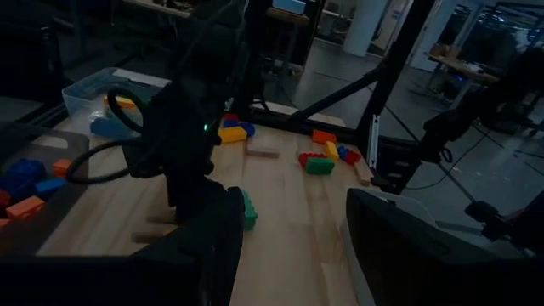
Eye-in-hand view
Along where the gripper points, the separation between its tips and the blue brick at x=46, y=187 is 0.240 meters.
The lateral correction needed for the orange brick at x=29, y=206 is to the left.
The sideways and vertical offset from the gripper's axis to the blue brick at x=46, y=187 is 0.324 meters left and 0.114 meters down.
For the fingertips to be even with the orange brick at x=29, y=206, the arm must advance 0.203 meters.
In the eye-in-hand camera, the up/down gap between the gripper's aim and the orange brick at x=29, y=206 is 0.123 meters down.
